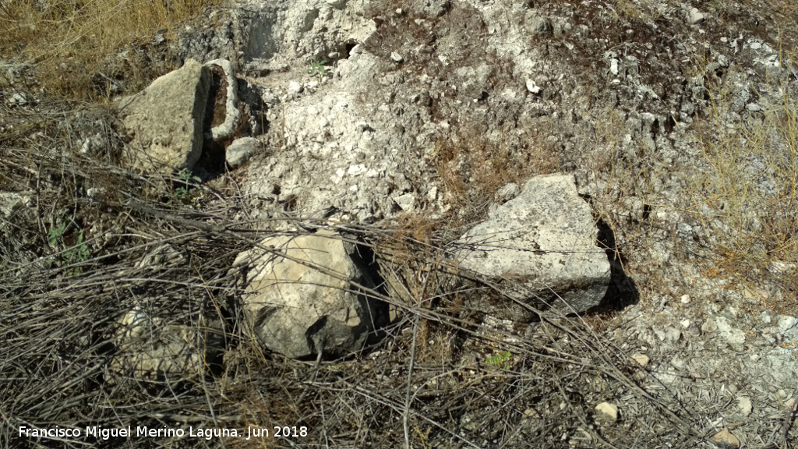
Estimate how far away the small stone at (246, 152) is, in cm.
340.6
